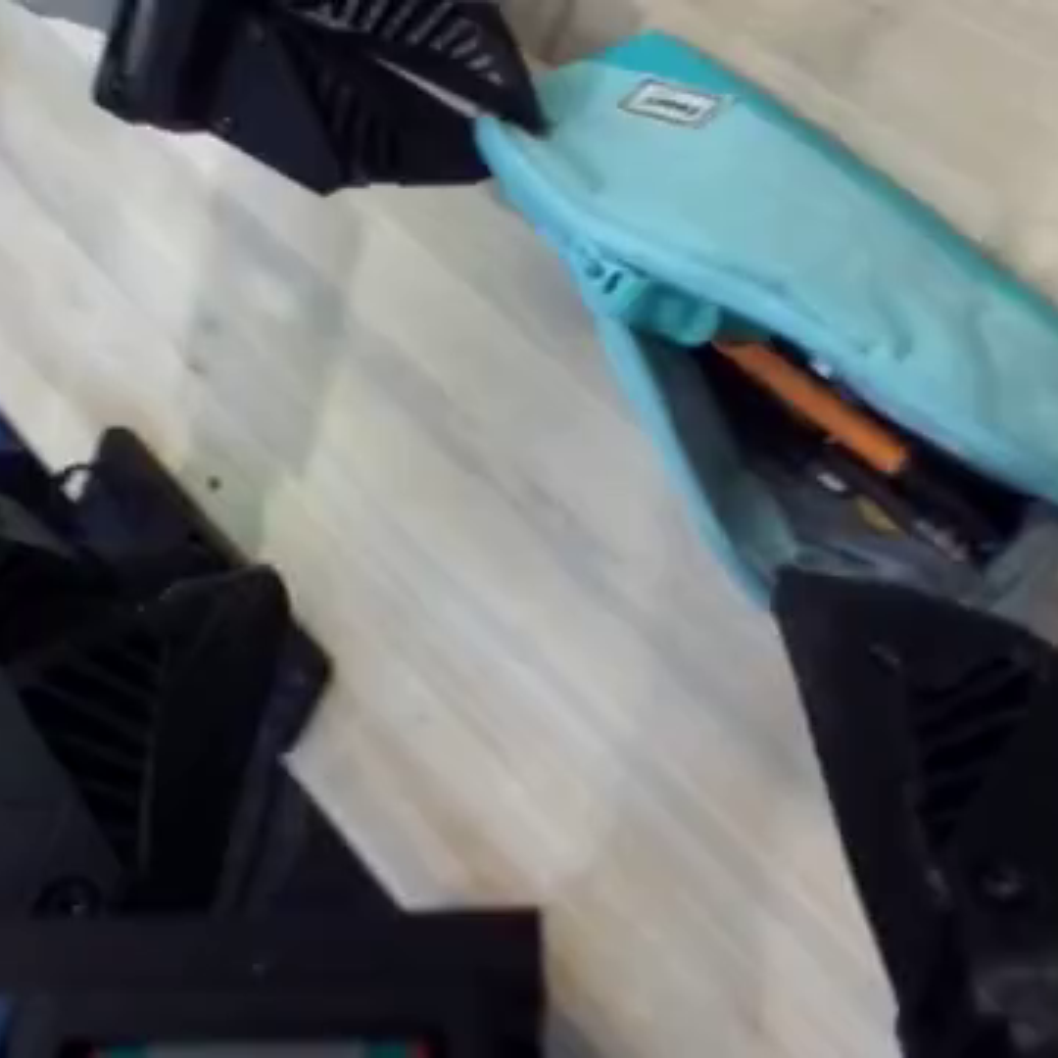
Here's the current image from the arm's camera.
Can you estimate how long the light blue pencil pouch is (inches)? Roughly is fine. Around 9 in
